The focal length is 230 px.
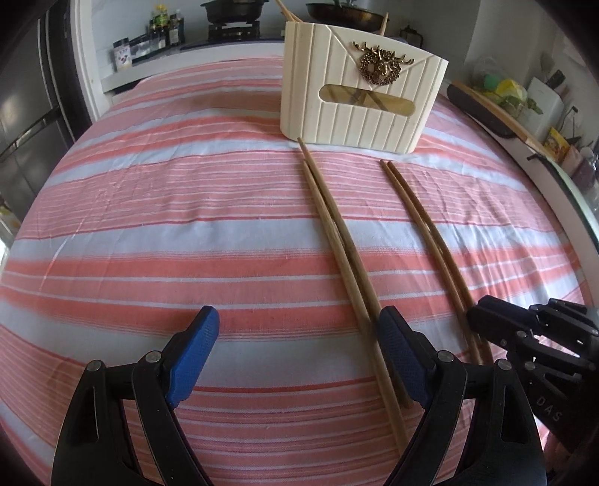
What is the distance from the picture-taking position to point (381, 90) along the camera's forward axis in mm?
163

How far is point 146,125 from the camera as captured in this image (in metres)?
0.230

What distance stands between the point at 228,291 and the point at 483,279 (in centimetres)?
19.3

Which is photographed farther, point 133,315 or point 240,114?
point 240,114

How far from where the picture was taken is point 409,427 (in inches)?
3.36

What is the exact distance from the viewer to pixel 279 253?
5.59 inches

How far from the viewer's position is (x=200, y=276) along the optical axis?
0.128m

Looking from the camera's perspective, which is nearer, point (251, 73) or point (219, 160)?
point (219, 160)

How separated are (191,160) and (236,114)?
0.330 feet

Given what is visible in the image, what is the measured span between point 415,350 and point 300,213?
4.56 inches

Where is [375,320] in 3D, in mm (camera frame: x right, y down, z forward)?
(43, 41, 119)

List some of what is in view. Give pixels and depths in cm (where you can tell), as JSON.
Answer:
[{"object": "cluttered counter", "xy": [524, 100]}, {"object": "cream utensil holder", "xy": [359, 108], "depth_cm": 18.2}]

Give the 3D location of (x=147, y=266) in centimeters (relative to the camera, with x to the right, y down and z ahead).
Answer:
(-9.7, 1.2, 12.7)

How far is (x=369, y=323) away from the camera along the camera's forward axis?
0.388ft

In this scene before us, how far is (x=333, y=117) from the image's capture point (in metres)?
0.191

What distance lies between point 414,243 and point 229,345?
0.464ft

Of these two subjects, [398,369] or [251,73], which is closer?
[398,369]

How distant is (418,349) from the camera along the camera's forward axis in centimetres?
7.4
